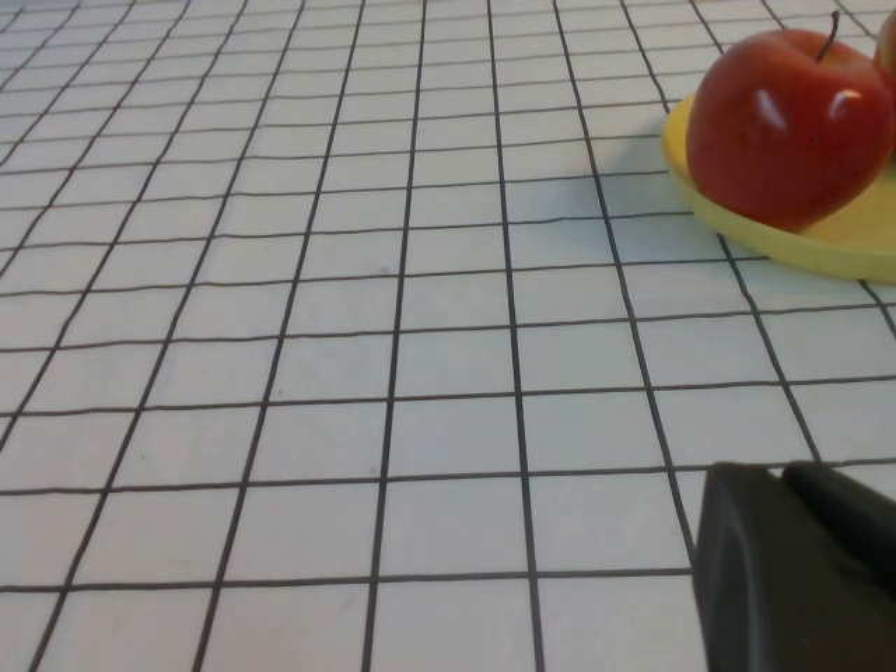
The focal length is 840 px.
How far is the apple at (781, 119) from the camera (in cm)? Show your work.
Actual size ≈ 7.8 cm
Edges: (727, 52), (849, 201)
Apparent size = √((849 − 727)² + (201 − 52)²) = 193 px
Depth = focal length × actual size / apparent size = 840 × 7.8 / 193 = 33.9 cm
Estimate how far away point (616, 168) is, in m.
0.43
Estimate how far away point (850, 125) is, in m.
0.32
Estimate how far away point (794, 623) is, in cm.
7.8
